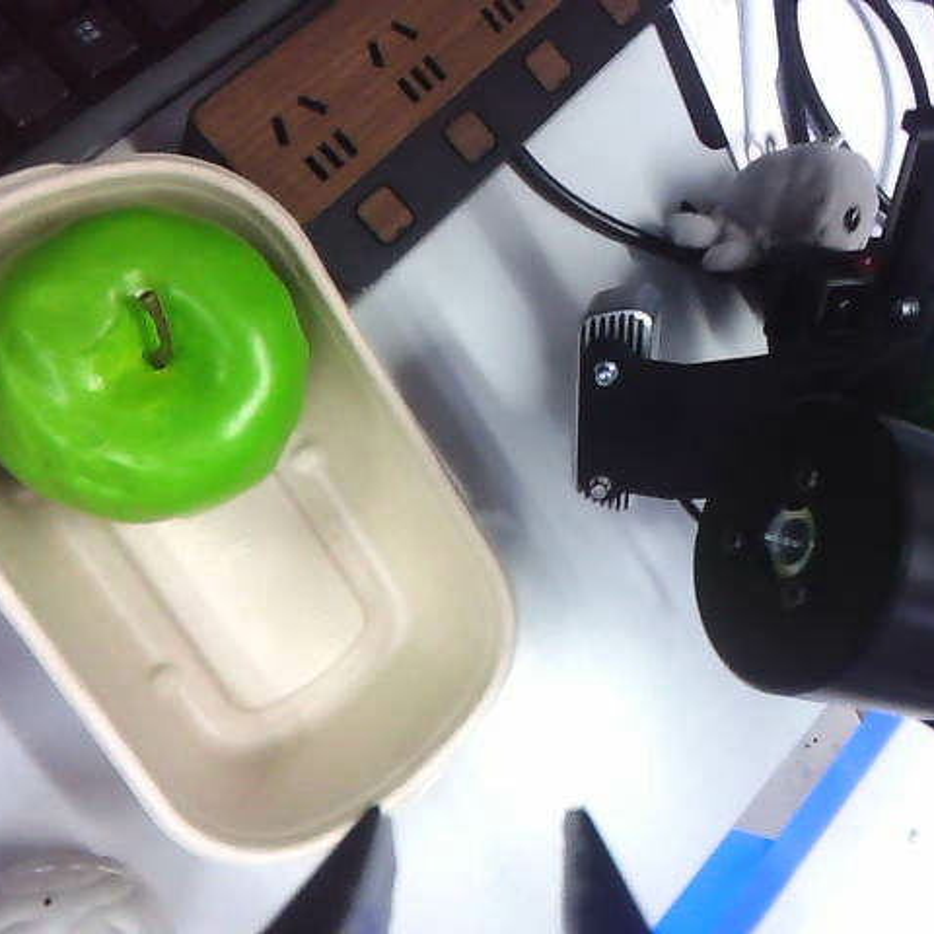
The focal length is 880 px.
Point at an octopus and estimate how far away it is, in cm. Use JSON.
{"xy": [790, 195], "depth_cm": 32.6}
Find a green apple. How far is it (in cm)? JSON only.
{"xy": [129, 359], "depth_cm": 21.0}
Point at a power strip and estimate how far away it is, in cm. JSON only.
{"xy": [382, 100], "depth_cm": 28.2}
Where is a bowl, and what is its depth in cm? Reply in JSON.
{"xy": [452, 645], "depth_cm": 28.2}
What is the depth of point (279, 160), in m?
0.266
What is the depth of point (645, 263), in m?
0.371
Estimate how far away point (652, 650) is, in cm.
36.0
